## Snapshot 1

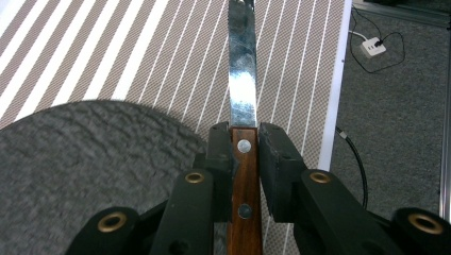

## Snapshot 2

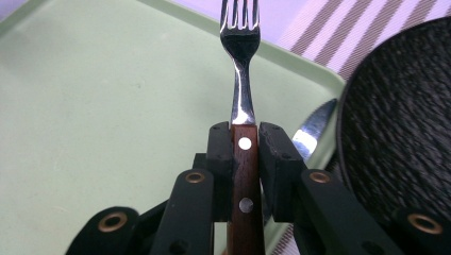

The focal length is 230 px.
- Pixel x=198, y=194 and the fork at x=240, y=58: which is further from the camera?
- the fork at x=240, y=58
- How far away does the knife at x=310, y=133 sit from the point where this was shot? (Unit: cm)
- about 16.3 cm
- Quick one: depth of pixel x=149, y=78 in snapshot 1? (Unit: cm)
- about 18.4 cm
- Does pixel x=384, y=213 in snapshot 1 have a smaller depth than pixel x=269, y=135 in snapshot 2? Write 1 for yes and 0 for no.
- 0
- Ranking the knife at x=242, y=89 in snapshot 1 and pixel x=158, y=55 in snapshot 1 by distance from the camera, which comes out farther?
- pixel x=158, y=55 in snapshot 1
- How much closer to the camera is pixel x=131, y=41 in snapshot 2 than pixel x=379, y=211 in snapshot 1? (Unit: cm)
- 50.5 cm
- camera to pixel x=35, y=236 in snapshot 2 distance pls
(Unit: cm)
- about 17.1 cm
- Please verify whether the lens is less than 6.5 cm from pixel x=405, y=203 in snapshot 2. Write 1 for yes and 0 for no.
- 0
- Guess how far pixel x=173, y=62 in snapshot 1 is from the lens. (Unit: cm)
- about 18.8 cm
